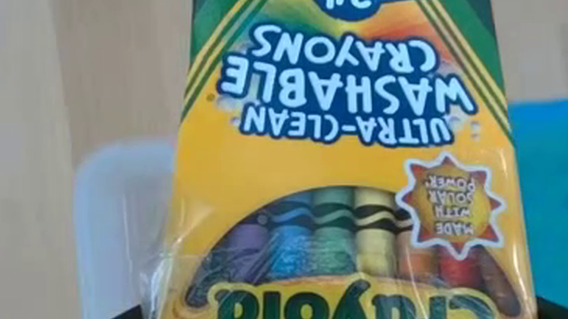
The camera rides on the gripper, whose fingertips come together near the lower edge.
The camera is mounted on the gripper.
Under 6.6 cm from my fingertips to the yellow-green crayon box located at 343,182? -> Yes
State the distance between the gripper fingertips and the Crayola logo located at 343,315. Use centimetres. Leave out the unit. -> 1.9
